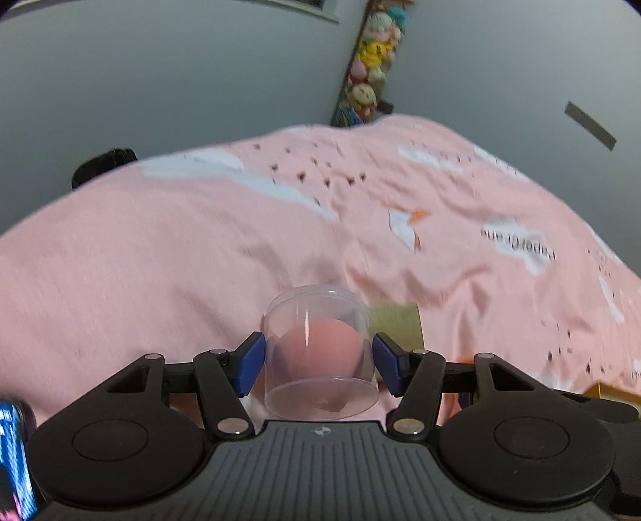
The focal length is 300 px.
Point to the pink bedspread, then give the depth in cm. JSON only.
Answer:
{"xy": [160, 260], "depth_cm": 13.4}

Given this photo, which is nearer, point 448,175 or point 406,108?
point 448,175

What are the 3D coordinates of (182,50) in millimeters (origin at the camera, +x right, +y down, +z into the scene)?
(-527, -815, 808)

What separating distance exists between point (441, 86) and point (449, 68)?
14.6 cm

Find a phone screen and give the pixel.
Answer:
(14, 461)

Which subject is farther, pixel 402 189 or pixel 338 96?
pixel 338 96

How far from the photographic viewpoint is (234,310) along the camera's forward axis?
16.2 cm

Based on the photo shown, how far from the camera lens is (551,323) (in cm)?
34.1

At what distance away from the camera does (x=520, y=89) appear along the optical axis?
4.331ft

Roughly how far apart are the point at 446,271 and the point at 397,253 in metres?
0.071

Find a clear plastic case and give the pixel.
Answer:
(319, 348)

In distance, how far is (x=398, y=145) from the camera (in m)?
0.672

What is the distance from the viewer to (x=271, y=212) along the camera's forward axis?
0.217m

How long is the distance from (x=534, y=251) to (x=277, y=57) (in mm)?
1401

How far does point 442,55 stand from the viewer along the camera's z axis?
4.808 feet

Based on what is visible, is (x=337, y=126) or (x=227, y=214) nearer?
(x=227, y=214)

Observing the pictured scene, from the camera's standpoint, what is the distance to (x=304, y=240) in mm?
225

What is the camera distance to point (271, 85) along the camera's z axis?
1.309m

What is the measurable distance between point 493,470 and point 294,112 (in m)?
1.848

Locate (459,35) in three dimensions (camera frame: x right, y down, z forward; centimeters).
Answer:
(87.9, -148.9, 132.6)
